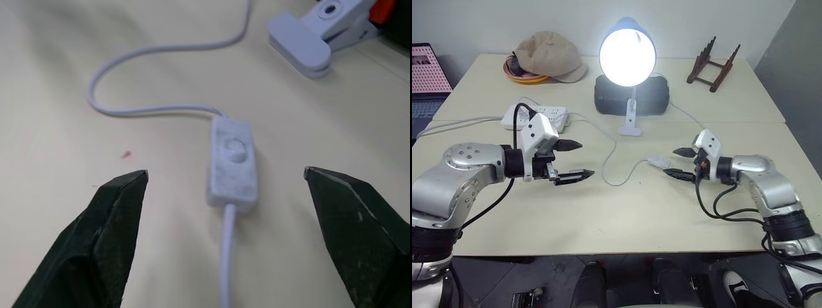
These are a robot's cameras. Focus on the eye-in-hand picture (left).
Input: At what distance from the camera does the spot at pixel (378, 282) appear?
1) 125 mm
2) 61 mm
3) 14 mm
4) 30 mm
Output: 2
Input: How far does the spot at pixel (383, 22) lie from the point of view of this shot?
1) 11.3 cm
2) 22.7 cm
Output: 2
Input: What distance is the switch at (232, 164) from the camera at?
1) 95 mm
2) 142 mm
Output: 2
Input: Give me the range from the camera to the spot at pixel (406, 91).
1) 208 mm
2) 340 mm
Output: 1
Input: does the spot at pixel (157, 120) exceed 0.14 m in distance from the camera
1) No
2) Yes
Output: 2
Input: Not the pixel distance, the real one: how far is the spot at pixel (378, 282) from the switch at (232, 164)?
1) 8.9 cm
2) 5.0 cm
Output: 1
